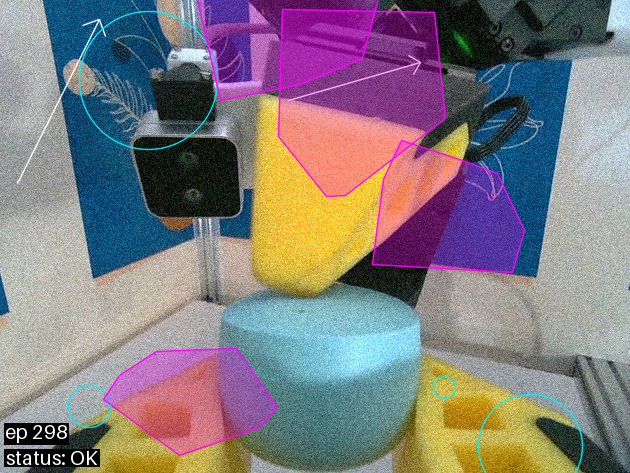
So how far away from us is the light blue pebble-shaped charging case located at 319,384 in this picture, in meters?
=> 0.061
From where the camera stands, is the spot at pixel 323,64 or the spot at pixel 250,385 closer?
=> spot at pixel 250,385
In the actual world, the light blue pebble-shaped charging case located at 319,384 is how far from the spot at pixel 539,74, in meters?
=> 0.652
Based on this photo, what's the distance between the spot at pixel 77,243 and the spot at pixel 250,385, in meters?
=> 0.640
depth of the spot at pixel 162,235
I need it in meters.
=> 0.763
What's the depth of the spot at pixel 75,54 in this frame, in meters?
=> 0.561
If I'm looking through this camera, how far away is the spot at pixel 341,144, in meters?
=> 0.074
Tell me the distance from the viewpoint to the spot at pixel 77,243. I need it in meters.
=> 0.595
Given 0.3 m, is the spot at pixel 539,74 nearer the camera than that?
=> no
